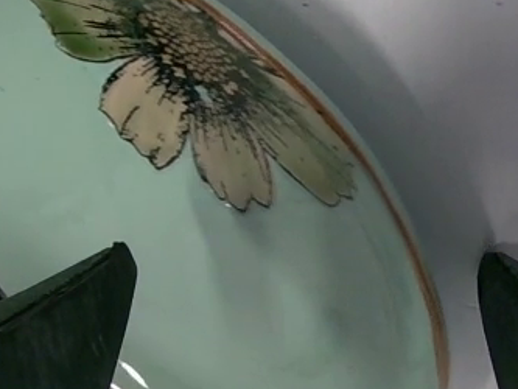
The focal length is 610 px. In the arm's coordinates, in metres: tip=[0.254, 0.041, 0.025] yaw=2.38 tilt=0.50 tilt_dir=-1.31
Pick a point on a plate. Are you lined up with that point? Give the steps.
Plate: pixel (91, 106)
Where the gripper would land: (327, 231)
Error right in the image ≈ -0.080 m
Error up in the image ≈ 0.016 m
Image right, in the arm's axes = (cos(yaw), sin(yaw)) = (cos(2.38), sin(2.38)) = (-0.724, 0.690)
Image up, in the arm's axes = (-sin(yaw), cos(yaw)) = (-0.690, -0.724)
Move = error right × image right + error up × image up = -0.080 × (-0.724, 0.690) + 0.016 × (-0.690, -0.724) = (0.047, -0.067) m
Goal = tip + move = (0.254, 0.041) + (0.047, -0.067) = (0.301, -0.026) m
Length of the move = √(0.047² + (-0.067)²) = 0.082 m
Lined up (within 0.02 m)? 0.082 ≥ 0.02, so no
